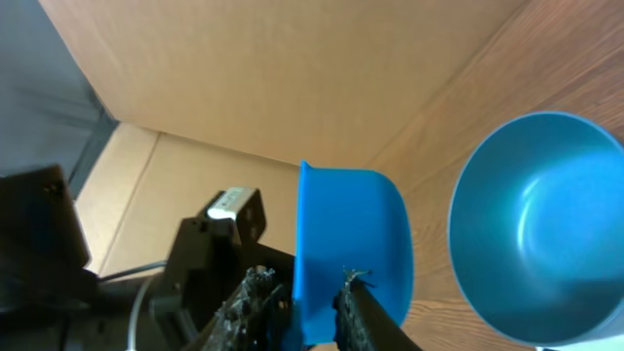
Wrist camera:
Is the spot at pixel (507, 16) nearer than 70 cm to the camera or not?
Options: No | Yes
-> Yes
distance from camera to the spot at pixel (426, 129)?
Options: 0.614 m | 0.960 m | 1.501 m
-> 0.614 m
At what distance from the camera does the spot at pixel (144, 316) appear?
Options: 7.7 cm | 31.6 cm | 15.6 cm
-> 15.6 cm
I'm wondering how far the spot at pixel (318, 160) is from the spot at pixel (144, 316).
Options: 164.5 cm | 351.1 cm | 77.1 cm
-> 77.1 cm
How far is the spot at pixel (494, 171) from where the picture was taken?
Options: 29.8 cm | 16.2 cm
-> 29.8 cm
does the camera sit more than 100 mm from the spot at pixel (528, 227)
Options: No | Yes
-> Yes
